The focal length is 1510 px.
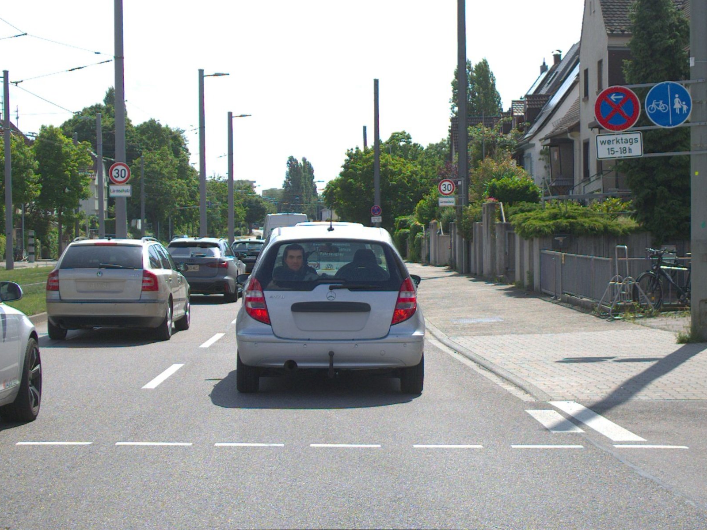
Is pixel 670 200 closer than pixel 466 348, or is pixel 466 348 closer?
pixel 466 348

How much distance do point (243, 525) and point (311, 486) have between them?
3.89 feet

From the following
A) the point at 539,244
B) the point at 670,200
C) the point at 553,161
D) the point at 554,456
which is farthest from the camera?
the point at 553,161

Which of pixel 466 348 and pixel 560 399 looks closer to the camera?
pixel 560 399

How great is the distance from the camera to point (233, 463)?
9993mm

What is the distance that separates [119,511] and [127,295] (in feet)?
40.6

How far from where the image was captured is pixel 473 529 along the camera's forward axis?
7.93 m

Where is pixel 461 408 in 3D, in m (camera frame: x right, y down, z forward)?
(0.95, 1.25, 13.29)

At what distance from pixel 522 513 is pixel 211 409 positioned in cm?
515

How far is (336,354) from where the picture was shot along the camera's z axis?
521 inches

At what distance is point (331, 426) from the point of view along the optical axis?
1195cm

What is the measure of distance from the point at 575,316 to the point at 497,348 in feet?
22.8

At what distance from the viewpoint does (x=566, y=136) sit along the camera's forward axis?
58.7 m

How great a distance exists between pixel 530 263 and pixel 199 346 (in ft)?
66.6

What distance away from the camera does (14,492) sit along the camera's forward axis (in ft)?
28.9

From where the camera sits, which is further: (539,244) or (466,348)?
(539,244)

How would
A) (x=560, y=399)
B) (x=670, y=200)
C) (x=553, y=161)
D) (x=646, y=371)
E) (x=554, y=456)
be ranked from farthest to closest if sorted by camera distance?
(x=553, y=161)
(x=670, y=200)
(x=646, y=371)
(x=560, y=399)
(x=554, y=456)

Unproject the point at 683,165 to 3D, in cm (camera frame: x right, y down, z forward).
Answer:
(756, -227, 3473)

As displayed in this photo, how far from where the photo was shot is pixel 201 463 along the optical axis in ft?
32.9

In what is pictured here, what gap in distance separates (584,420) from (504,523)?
431 cm

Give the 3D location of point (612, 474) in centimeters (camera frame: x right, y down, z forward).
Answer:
(166, 133, 972)

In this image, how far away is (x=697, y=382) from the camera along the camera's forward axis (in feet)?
49.7

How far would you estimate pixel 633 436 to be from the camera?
11495mm
